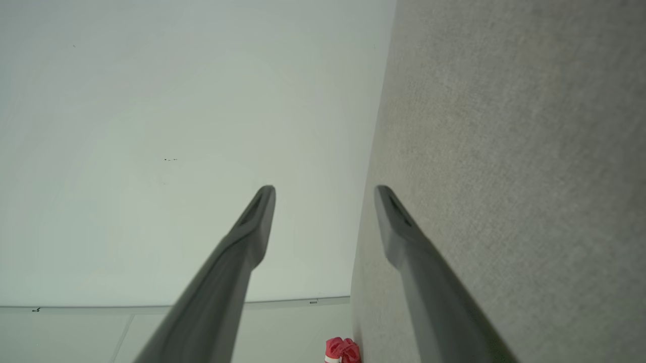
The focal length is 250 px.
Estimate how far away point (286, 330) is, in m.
1.06
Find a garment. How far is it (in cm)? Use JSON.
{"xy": [342, 350], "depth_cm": 49.5}
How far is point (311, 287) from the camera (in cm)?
110.0
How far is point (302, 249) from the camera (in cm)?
94.1
